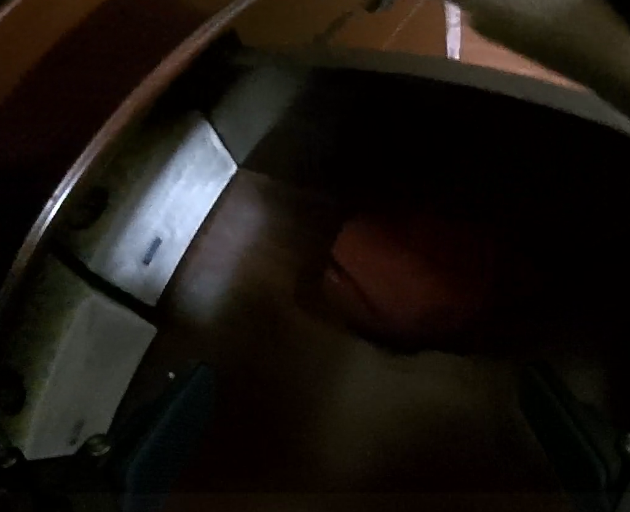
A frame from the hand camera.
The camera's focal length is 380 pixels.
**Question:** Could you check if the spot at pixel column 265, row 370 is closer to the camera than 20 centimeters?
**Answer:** yep

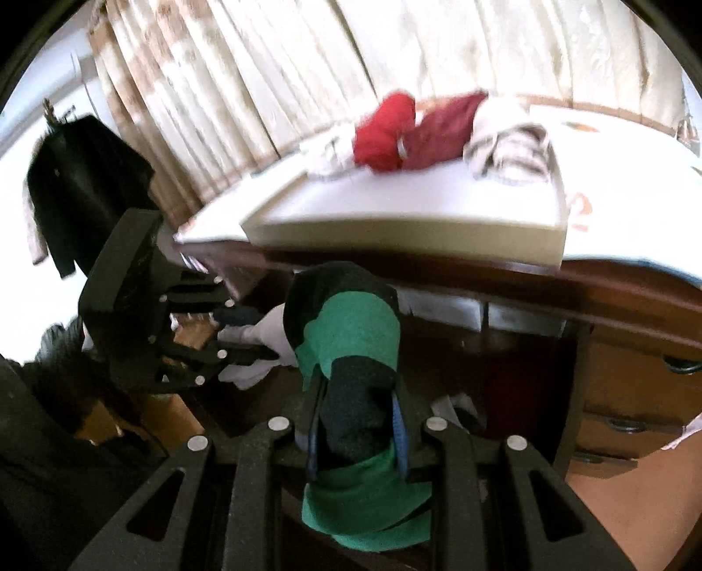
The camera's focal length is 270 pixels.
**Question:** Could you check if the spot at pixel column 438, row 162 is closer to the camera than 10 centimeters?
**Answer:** nope

